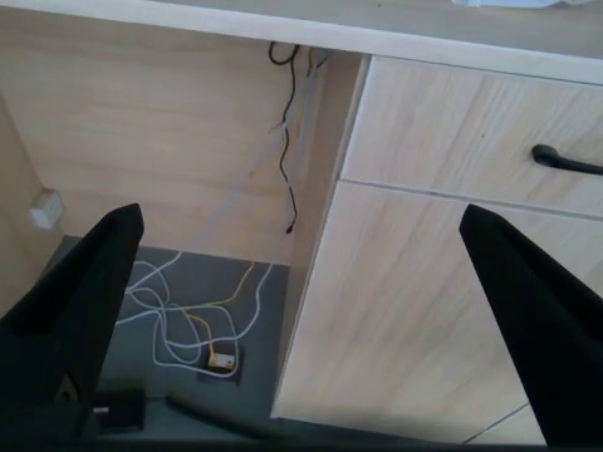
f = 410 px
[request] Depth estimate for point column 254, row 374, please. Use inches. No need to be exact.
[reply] 43 in or so.
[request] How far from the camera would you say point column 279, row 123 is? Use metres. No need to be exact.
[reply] Around 0.94 m.
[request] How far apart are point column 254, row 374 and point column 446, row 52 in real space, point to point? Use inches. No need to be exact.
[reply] About 38 in, straight-line.
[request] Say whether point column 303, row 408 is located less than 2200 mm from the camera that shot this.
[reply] Yep
